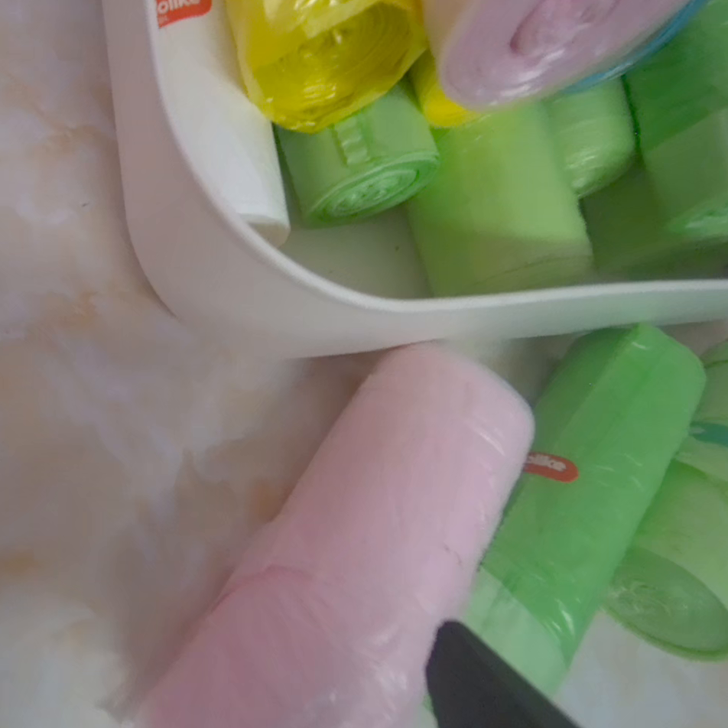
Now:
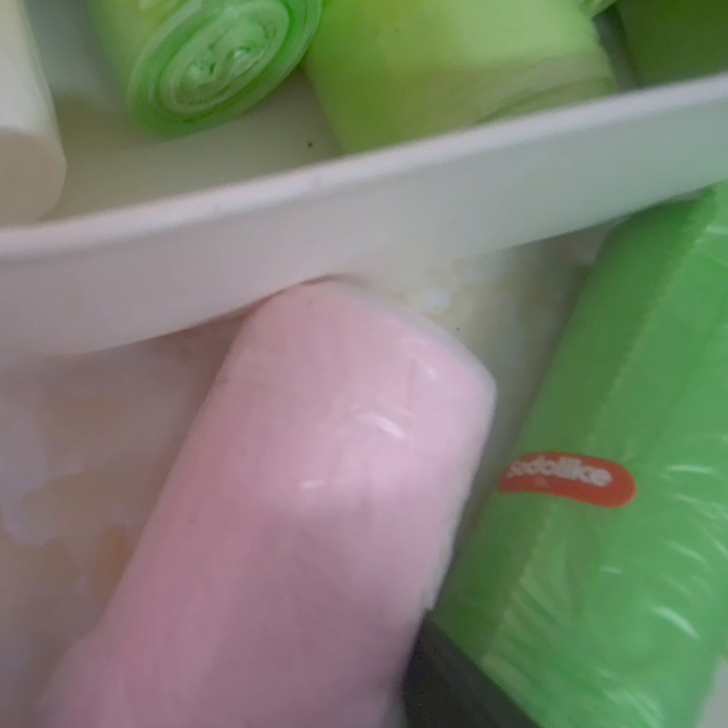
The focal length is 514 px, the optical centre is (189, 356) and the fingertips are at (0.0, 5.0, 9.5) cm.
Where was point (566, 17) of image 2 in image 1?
[573, 219]
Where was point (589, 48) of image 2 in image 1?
[582, 238]
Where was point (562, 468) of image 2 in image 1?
[537, 460]
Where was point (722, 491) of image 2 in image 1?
[623, 483]
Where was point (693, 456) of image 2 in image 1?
[610, 463]
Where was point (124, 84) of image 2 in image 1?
[315, 197]
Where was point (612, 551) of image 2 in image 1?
[561, 504]
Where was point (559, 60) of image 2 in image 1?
[567, 243]
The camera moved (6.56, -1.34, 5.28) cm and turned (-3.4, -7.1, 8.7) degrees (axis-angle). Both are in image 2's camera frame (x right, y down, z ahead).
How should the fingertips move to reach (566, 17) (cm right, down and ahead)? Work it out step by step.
Match in image 1: (573, 219)
Lens distortion: small
Corrected for the turn = (573, 219) rotated by (3.4, 7.1, -8.7) degrees = (661, 99)
Shift in x = 661 - 566 = 95 px
Pixels from centre = 661 - 189 = 472 px
Depth = (focal length · move right - pixels from centre · move ahead) / shift = (514 · 6.56 - 472 · 5.28) / 95 = (3371.84 - 2492.16) / 95 = 879.68 / 95 = 9.3 cm
Right of the camera ≈ 6.8 cm
Down from the camera ≈ -5.7 cm
From the fingertips = (right, down, depth) - fingertips = (6.8, -5.7, 9.3) - (0.0, 5.0, 9.5) = (6.8, -10.7, -0.2) cm
Between the fingers? no
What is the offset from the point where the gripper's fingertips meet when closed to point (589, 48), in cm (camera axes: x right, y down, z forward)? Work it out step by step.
Match in image 1: (582, 238)
Lens distortion: small
Corrected for the turn = (582, 238) rotated by (3.4, 7.1, -8.7) degrees = (675, 119)
Shift in x = 675 - 589 = 86 px
Pixels from centre = 675 - 189 = 486 px
Depth = (focal length · move right - pixels from centre · move ahead) / shift = (514 · 6.56 - 486 · 5.28) / 86 = (3371.84 - 2566.08) / 86 = 805.76 / 86 = 9.4 cm
Right of the camera ≈ 7.4 cm
Down from the camera ≈ -5.3 cm
From the fingertips = (right, down, depth) - fingertips = (7.4, -5.3, 9.4) - (0.0, 5.0, 9.5) = (7.4, -10.3, -0.1) cm
Between the fingers? no
